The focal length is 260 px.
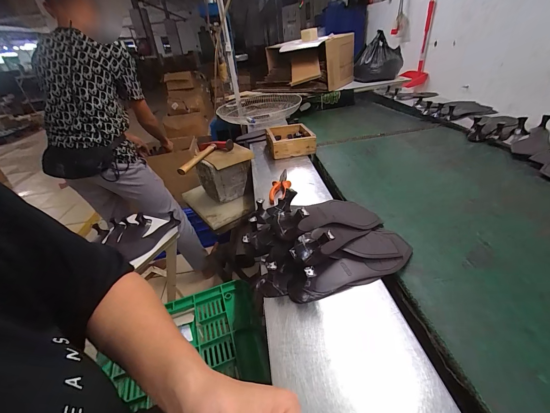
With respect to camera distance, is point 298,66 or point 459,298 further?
point 298,66

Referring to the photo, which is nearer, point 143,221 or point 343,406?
point 343,406

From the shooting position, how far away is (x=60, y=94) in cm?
101.1

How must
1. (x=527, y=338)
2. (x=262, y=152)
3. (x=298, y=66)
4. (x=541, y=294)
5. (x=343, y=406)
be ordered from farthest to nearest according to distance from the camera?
(x=298, y=66) → (x=262, y=152) → (x=541, y=294) → (x=527, y=338) → (x=343, y=406)

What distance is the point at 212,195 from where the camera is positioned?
95.9 cm

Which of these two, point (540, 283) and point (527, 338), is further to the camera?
point (540, 283)

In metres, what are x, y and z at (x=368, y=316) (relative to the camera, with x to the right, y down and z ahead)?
(0.137, 0.162, 0.388)

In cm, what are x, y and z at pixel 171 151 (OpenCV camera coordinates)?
(-62.5, -33.3, 158.7)

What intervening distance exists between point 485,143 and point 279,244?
2.758 ft

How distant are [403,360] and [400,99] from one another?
1406 mm

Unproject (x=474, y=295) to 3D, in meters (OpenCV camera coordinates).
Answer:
(0.316, 0.140, 0.417)

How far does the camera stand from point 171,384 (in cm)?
21.7

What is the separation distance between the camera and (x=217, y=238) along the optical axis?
5.613 ft

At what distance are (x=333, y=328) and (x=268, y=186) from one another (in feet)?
1.53

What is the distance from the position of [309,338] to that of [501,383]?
0.753ft

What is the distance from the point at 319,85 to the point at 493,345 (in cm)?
151.0

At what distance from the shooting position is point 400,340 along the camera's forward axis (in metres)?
0.35

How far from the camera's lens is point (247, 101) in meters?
1.60

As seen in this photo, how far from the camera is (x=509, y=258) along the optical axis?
47.5cm

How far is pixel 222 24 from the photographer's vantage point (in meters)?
1.63

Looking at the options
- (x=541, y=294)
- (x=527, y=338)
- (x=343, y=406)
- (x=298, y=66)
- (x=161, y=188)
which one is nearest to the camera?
(x=343, y=406)

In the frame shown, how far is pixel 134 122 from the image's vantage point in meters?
1.49

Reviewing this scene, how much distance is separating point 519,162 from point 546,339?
22.57 inches
